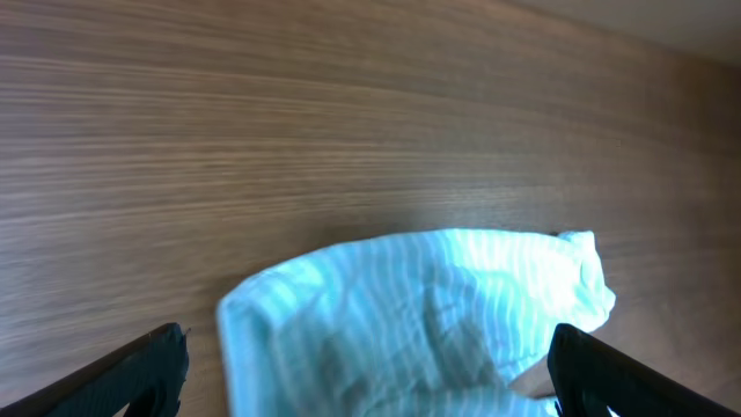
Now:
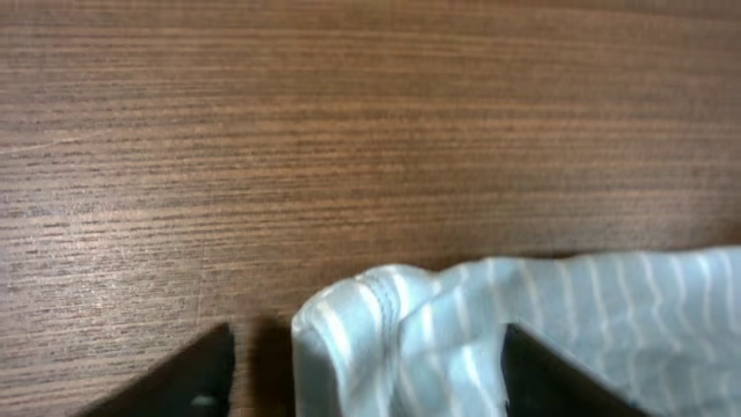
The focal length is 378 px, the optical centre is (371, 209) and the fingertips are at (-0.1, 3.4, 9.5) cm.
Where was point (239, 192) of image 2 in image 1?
[168, 197]
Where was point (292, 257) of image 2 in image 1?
[206, 236]
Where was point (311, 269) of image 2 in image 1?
[218, 242]
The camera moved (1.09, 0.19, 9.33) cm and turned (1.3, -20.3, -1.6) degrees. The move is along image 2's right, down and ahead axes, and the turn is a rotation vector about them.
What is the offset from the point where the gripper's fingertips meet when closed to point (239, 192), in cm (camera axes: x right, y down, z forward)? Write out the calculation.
Same point in image 1: (168, 197)
Lens distortion: small
Corrected for the turn = (168, 197) rotated by (-1.3, 20.3, 1.6) degrees = (319, 203)
Parallax in x = 319 − 239 = 80 px
Pixels from centre = 319 − 371 = -52 px
Depth = (focal length × move right − pixels from centre × move ahead) / parallax = (378 × 1.09 − (-52) × 9.33) / 80 = (412.02 − (-485.16)) / 80 = 897.18 / 80 = 11.2 cm
Right of the camera = (x − centre x) × depth / focal length = (239 − 371) × 11.2 / 378 = -3.9 cm
Down from the camera = (y − centre y) × depth / focal length = (192 − 209) × 11.2 / 378 = -0.5 cm
Offset = (right, down, depth) − fingertips = (-3.9, -0.5, 11.2) − (-0.1, 3.4, 9.5) = (-3.8, -3.9, 1.7) cm
Between the fingers? no
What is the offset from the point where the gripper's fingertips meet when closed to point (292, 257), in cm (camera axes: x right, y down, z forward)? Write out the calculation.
Same point in image 1: (206, 236)
Lens distortion: small
Corrected for the turn = (206, 236) rotated by (-1.3, 20.3, 1.6) degrees = (348, 240)
Parallax in x = 348 − 292 = 56 px
Pixels from centre = 348 − 371 = -23 px
Depth = (focal length × move right − pixels from centre × move ahead) / parallax = (378 × 1.09 − (-23) × 9.33) / 56 = (412.02 − (-214.59)) / 56 = 626.61 / 56 = 11.2 cm
Right of the camera = (x − centre x) × depth / focal length = (292 − 371) × 11.2 / 378 = -2.3 cm
Down from the camera = (y − centre y) × depth / focal length = (257 − 209) × 11.2 / 378 = 1.4 cm
Offset = (right, down, depth) − fingertips = (-2.3, 1.4, 11.2) − (-0.1, 3.4, 9.5) = (-2.2, -2.0, 1.7) cm
Between the fingers? no
